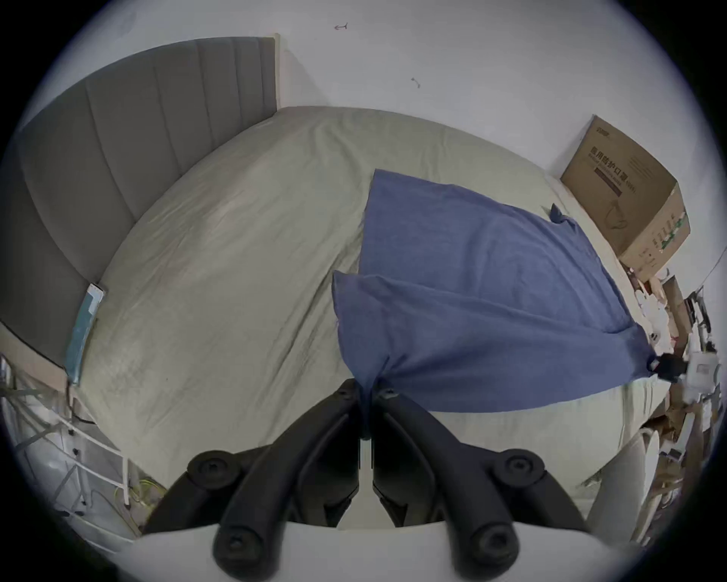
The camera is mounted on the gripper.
[INFO] camera depth of the point at (242, 341): 177 mm
[INFO] camera-to-point at (249, 427) distance: 138 mm
[INFO] sensor-to-point at (416, 105) distance: 673 mm
[INFO] nearer the camera, the point at (239, 126) or the point at (287, 300): the point at (287, 300)
[INFO] camera-nearest of the point at (397, 235) and the point at (403, 471): the point at (403, 471)
[INFO] distance the point at (242, 341) to the point at (287, 300): 60 mm
